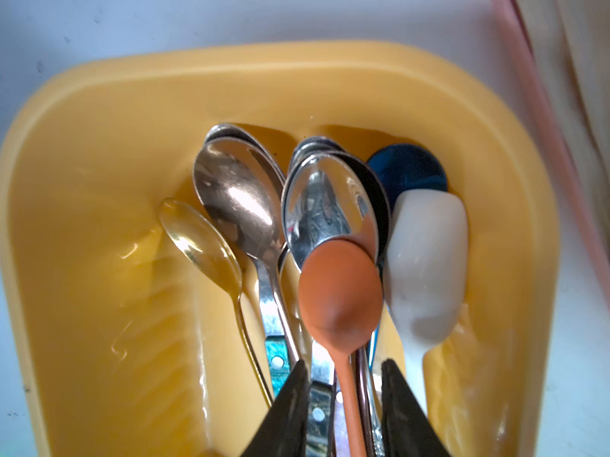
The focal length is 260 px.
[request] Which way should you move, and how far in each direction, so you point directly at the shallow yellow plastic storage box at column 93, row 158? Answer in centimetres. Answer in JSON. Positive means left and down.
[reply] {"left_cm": 8.4, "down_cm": -6.8}
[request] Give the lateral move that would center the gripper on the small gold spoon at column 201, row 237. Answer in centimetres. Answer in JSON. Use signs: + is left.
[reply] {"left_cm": 6.2}
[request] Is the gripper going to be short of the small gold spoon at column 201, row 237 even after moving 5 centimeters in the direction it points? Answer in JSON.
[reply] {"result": false}
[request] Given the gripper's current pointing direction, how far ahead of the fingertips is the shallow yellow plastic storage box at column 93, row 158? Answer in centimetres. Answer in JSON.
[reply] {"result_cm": 2.4}
